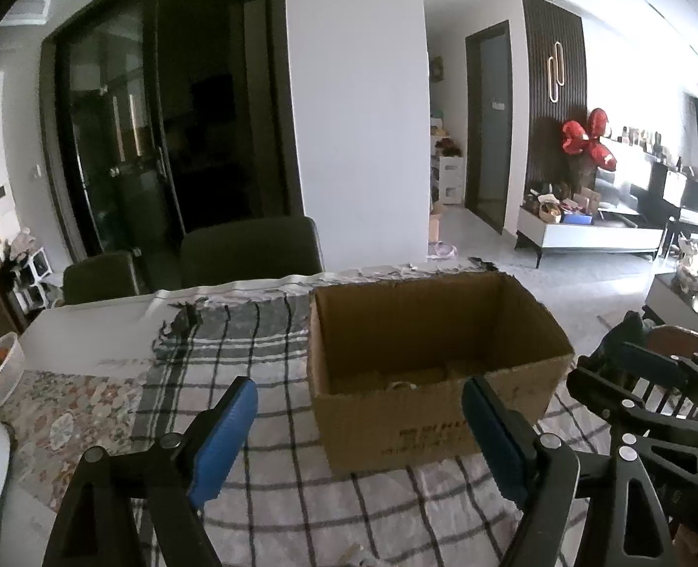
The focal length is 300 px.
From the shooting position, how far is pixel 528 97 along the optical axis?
1.729m

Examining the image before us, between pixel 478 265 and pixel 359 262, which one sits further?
pixel 359 262

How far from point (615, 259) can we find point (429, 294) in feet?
10.229

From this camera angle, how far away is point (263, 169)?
4.654 feet

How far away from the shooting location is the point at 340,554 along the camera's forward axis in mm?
201

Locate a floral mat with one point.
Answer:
(63,412)

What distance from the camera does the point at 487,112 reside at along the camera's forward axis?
8.496 ft

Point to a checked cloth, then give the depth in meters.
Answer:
(274,506), 0.249 meters

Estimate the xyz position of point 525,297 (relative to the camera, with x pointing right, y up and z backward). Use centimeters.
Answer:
(19.4, -1.3, -29.3)

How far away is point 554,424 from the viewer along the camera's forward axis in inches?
11.48

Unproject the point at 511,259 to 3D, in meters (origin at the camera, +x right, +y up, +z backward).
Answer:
(1.311, 0.211, -2.204)

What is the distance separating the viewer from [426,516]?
229 millimetres

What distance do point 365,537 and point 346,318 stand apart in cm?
24.2

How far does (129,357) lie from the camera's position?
1.517ft

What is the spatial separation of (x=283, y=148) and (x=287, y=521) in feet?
4.275

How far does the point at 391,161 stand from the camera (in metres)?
1.287

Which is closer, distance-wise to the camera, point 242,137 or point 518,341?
point 518,341

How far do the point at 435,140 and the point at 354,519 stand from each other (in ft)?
12.842

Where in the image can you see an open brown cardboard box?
(402, 422)

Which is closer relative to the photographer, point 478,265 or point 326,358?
point 326,358
